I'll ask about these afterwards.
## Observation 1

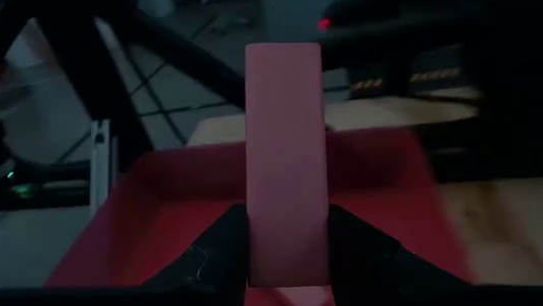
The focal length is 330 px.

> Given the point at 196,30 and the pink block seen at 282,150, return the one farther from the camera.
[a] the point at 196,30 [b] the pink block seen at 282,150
a
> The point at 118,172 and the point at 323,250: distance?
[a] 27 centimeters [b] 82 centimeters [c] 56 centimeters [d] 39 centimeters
a
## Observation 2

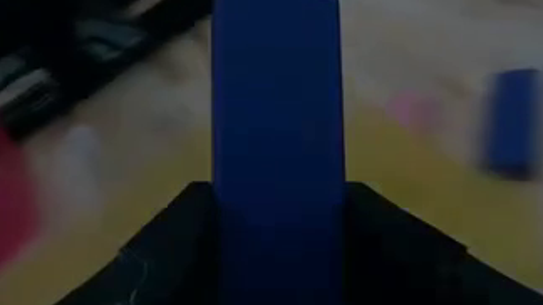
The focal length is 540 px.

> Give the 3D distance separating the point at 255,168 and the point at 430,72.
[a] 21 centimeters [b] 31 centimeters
b
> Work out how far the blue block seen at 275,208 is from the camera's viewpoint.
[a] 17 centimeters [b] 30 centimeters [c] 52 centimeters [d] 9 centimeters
d
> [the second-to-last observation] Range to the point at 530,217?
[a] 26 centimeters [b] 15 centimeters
a
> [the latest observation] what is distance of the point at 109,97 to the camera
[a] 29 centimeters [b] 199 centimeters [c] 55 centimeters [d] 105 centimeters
c
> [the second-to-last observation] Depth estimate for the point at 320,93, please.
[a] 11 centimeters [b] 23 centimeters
a
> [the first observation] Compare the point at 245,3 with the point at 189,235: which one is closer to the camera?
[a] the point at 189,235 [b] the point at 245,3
a
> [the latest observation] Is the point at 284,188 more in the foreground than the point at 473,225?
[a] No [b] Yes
b
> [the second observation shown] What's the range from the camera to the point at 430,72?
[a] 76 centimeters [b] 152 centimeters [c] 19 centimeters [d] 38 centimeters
d
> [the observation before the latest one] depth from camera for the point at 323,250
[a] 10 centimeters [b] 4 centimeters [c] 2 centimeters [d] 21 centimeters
a
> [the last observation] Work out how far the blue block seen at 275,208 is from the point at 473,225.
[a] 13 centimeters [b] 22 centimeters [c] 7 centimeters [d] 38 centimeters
b
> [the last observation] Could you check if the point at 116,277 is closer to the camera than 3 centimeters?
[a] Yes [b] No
b
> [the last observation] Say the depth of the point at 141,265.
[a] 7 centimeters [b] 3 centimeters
a
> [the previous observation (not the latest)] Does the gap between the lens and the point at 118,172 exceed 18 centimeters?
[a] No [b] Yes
b
